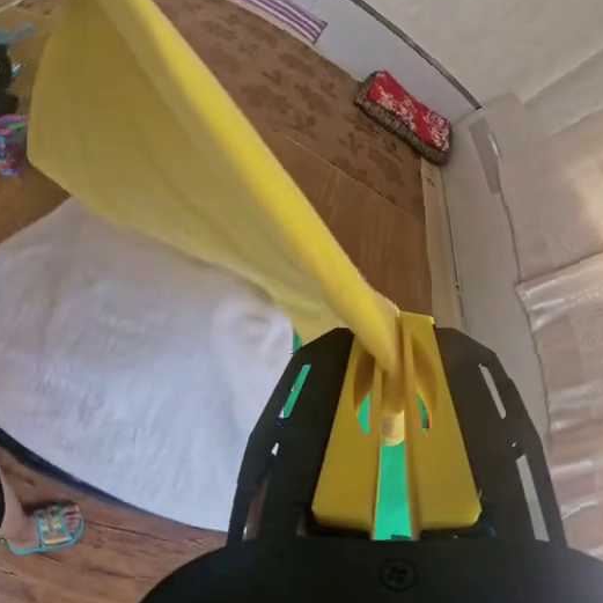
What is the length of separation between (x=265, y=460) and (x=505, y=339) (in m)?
1.18

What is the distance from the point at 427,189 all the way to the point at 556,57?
1284 mm

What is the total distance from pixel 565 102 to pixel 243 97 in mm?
1595

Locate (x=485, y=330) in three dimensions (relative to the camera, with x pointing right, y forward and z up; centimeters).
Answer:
(68.8, 108.2, -10.5)

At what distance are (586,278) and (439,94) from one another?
5.247 feet

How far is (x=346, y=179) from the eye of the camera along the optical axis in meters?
1.25

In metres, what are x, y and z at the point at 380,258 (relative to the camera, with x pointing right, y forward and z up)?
(0.277, 1.136, 0.156)

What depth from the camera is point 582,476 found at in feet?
1.95

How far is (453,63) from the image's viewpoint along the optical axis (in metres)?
1.56

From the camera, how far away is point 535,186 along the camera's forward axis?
1.09 meters

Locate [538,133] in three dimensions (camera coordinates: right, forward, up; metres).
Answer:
(1.106, 1.196, 0.880)

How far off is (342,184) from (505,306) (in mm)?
784

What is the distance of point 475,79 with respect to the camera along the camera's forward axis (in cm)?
158.6

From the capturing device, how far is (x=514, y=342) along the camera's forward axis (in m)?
0.95

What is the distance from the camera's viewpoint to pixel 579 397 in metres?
0.69

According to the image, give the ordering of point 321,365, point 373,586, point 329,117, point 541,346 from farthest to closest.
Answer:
point 329,117 > point 541,346 > point 321,365 > point 373,586

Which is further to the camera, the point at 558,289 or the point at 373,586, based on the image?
the point at 558,289

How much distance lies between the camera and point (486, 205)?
1.30m

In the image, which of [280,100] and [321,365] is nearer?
[321,365]

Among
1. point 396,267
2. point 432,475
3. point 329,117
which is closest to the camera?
point 432,475

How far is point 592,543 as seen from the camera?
48.5cm

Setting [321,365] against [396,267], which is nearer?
[321,365]

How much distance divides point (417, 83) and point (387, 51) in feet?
0.94
